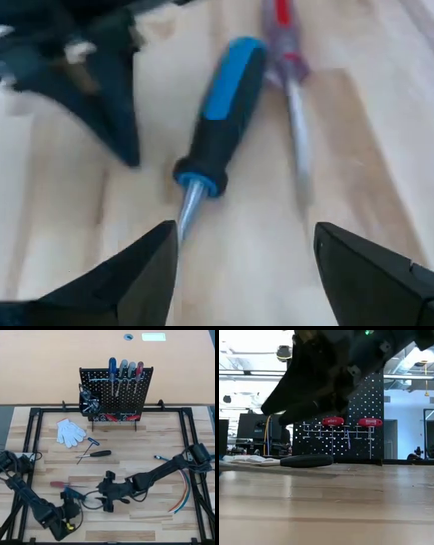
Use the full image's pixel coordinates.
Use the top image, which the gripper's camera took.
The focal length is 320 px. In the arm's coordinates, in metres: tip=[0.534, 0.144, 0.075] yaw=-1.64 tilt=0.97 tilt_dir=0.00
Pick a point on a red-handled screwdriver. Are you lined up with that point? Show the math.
Red-handled screwdriver: at (282, 60)
Spot straight below the gripper: (249, 298)
Gap right in the picture ≈ 0.036 m
Gap up in the picture ≈ 0.179 m
Picture right, in the arm's axes = (cos(yaw), sin(yaw)) = (cos(-1.64), sin(-1.64)) = (-0.069, -0.998)
Picture up, in the arm's axes = (-sin(yaw), cos(yaw)) = (0.998, -0.069)
Move = gap right × picture right + gap up × picture up = 0.036 × (-0.069, -0.998) + 0.179 × (0.998, -0.069) = (0.176, -0.048) m
Target = tip + move = (0.534, 0.144) + (0.176, -0.048) = (0.710, 0.096) m
Length of the move = √(0.176² + (-0.048)²) = 0.182 m
Lined up (within 0.02 m)? 0.182 ≥ 0.02, so no
